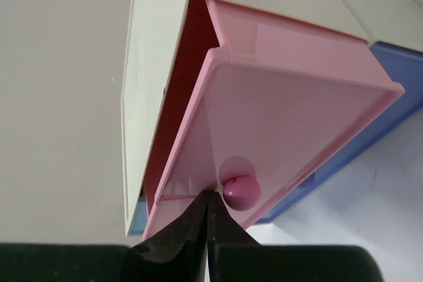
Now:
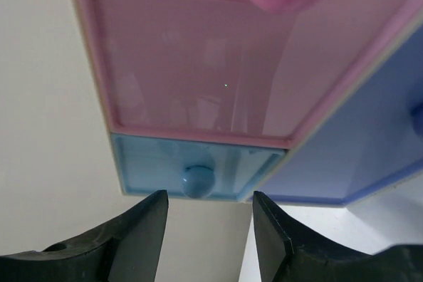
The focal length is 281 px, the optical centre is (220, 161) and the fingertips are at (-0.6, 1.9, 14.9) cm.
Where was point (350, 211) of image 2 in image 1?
[274, 224]
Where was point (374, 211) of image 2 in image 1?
[287, 223]
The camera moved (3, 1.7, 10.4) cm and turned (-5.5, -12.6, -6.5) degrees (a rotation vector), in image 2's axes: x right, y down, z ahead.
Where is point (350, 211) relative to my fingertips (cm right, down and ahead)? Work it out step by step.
Same point in image 1: (274, 224)
Lens distortion: small, but the shift is too small to rely on once the turn is undone
Depth ≈ 20.2 cm
Right of the camera ≈ 9.5 cm
Down from the camera ≈ 3.6 cm
Offset = (right, down, depth) − fingertips = (9.5, 3.6, 20.2) − (-0.6, 1.9, 14.9) = (10.1, 1.7, 5.3) cm
Would closing now pinch that exact spot? no
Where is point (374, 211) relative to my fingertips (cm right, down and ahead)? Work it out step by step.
Same point in image 1: (287, 223)
Lens distortion: small
With the camera's turn undone = (287, 223) rotated by (5.5, 12.6, 6.5) degrees = (348, 210)
Parallax in x = 348 − 374 = -26 px
Pixels from centre = 348 − 220 = 128 px
Depth = (focal length × move right − pixels from centre × move ahead) ÷ parallax = (281 × 3 − 128 × 10.4) ÷ (-26) = (843 − 1331.2) ÷ (-26) = -488.2 ÷ (-26) = 18.8 cm
Right of the camera ≈ 10.5 cm
Down from the camera ≈ 3.4 cm
Offset = (right, down, depth) − fingertips = (10.5, 3.4, 18.8) − (-0.6, 1.9, 14.9) = (11.1, 1.5, 3.9) cm
Would closing now pinch that exact spot? no
